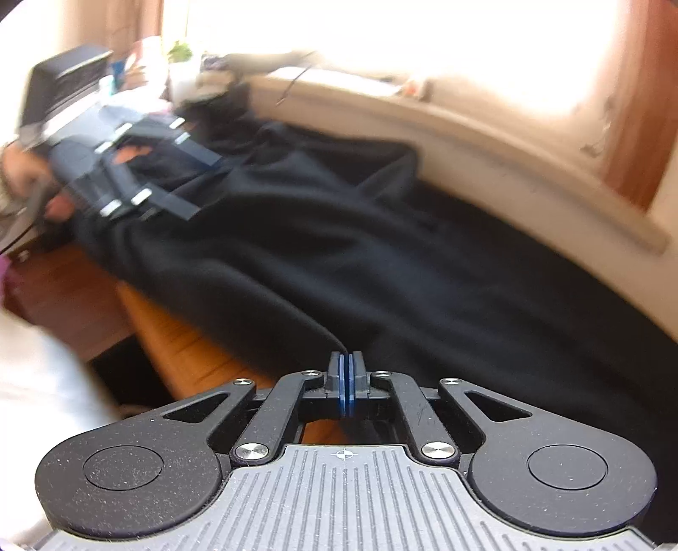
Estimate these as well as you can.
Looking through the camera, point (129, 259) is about two hundred thirty-eight millimetres away.
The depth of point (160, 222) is two hundred sixty-two millimetres.
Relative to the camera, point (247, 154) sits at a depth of three hundred sixty-two millimetres.
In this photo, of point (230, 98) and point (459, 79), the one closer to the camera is point (459, 79).
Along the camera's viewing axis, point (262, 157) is three hundred forty millimetres out.
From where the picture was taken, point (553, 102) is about three hundred seventy millimetres away.
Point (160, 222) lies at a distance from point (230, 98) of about five hundred two millimetres.
